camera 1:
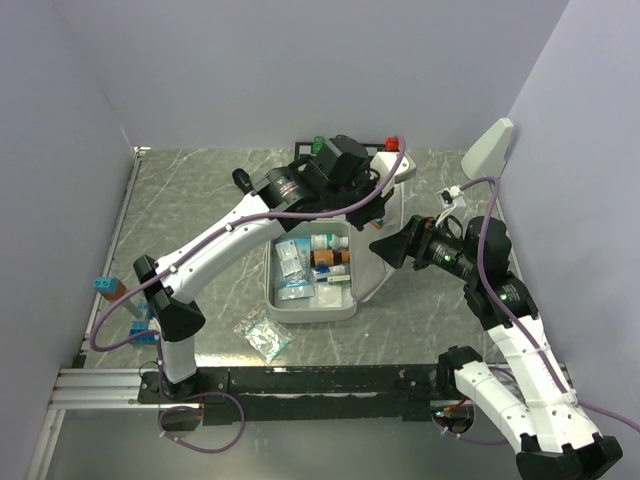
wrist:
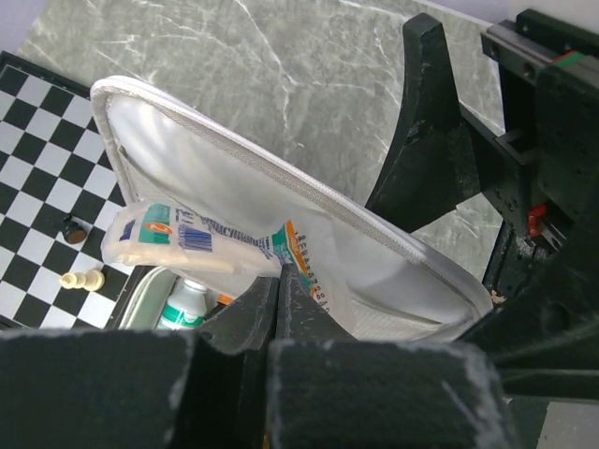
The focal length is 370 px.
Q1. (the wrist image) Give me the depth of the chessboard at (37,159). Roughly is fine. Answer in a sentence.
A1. Its depth is about 46 centimetres.

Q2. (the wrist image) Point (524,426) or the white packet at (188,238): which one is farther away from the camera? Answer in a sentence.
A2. That's point (524,426).

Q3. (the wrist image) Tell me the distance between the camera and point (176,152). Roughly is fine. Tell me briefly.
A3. Close to 20 centimetres.

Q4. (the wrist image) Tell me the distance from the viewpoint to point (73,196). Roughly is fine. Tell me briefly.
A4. Somewhere near 46 centimetres.

